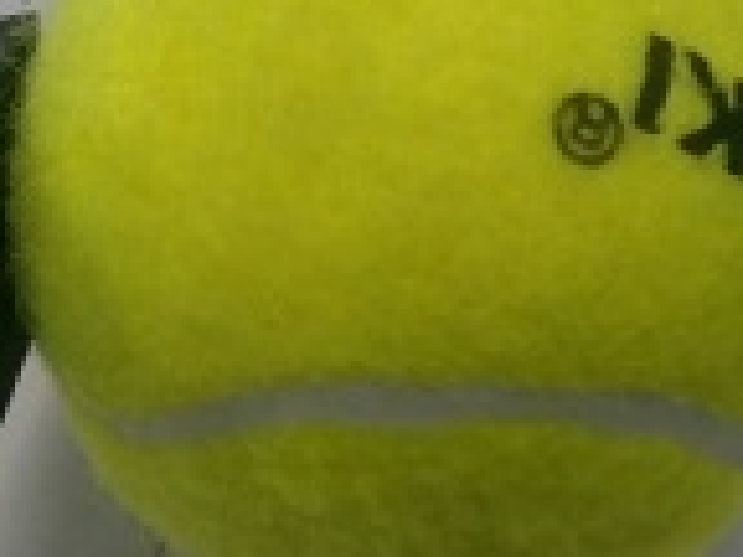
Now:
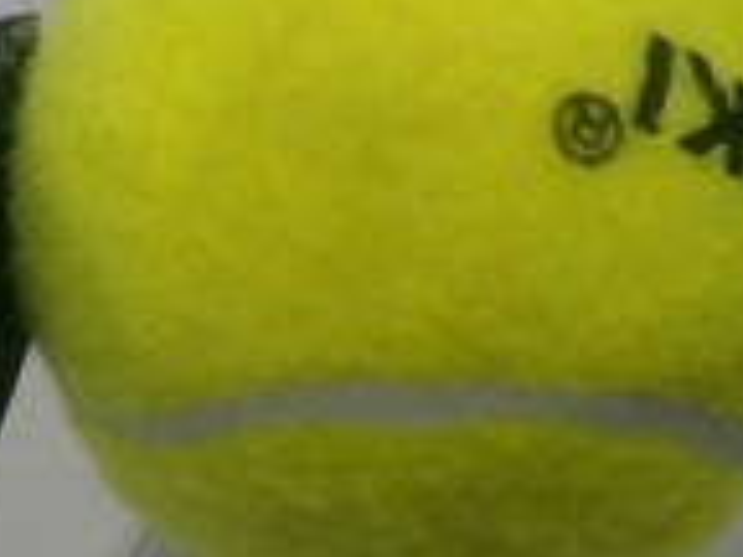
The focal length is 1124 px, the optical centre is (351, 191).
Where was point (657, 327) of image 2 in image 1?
moved
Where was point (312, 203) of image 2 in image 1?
moved
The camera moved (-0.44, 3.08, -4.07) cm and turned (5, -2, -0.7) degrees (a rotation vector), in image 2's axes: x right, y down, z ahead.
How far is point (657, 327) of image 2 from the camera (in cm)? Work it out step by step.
In image 1: it moved, so can't triangulate
Depth ≈ 7.8 cm
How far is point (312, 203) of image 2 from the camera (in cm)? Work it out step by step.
In image 1: it moved, so can't triangulate
Depth ≈ 7.8 cm
